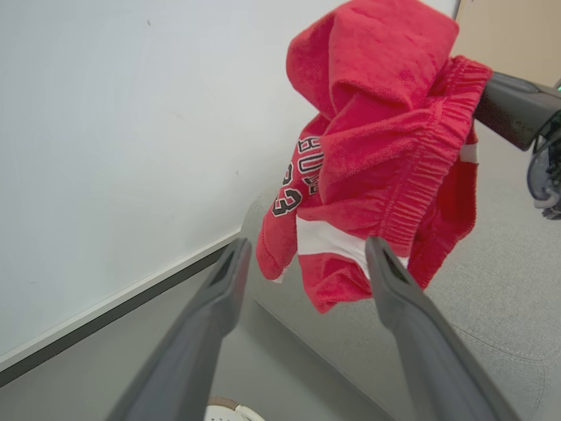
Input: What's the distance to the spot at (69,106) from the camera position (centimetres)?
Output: 49.2 centimeters
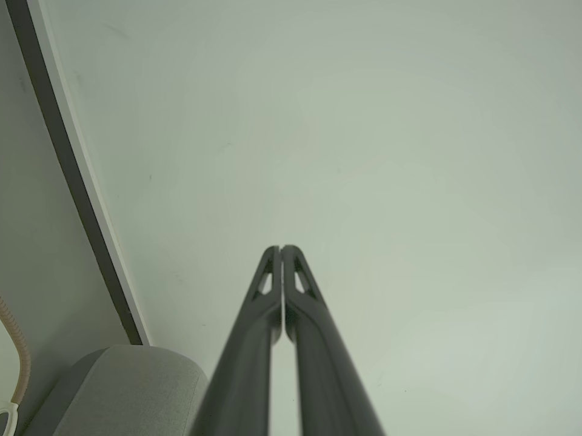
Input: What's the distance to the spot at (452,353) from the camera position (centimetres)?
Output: 94.7 centimeters
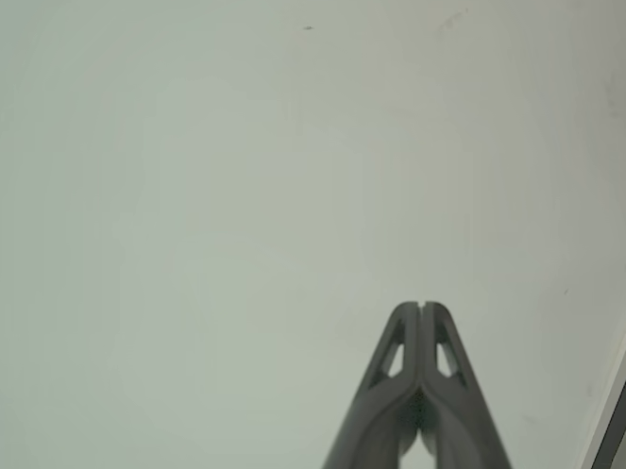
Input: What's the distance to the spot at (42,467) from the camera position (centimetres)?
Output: 94.3 centimeters
